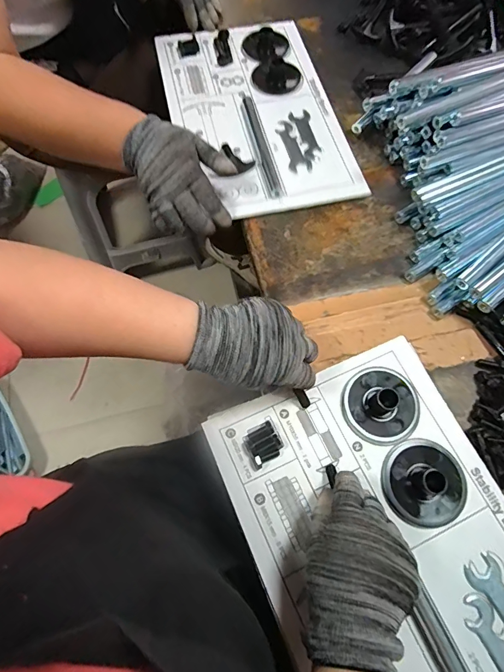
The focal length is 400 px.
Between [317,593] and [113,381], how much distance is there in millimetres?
1040

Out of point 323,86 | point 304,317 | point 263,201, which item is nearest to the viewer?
point 304,317

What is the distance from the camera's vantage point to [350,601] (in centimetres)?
26.5

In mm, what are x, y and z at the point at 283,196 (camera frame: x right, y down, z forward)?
(40, -175, 505)

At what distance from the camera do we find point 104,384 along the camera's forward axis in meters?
1.197

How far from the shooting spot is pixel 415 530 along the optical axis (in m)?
0.350

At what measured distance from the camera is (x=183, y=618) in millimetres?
198

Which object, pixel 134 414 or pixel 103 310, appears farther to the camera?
pixel 134 414

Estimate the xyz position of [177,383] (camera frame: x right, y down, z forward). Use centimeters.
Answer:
(-14.2, 9.1, 77.3)

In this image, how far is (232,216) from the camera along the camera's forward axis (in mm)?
492

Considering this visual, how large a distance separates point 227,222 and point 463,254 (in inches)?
10.64

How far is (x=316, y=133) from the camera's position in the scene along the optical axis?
0.555 m

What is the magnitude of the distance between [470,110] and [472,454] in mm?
380

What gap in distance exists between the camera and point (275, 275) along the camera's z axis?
0.466 m

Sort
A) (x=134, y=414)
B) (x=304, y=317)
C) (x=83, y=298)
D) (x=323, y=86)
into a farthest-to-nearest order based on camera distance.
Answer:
1. (x=134, y=414)
2. (x=323, y=86)
3. (x=304, y=317)
4. (x=83, y=298)

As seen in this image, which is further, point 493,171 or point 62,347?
point 493,171

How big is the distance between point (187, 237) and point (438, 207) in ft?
2.860

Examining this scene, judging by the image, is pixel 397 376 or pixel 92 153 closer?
pixel 397 376

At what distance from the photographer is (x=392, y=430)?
0.379 metres

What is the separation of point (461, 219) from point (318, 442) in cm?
30.1

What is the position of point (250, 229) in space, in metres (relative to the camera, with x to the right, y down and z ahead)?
(-0.002, -0.130, 0.490)

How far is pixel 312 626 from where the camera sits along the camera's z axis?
26.6cm

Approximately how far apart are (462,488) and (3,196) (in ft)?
5.230
